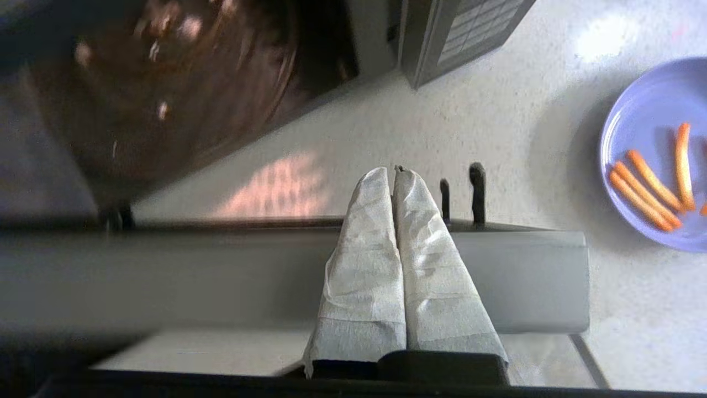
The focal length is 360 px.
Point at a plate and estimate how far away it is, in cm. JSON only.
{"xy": [661, 101], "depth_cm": 37.2}
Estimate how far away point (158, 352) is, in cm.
39.6
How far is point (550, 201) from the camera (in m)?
0.39
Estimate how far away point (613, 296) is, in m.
0.39
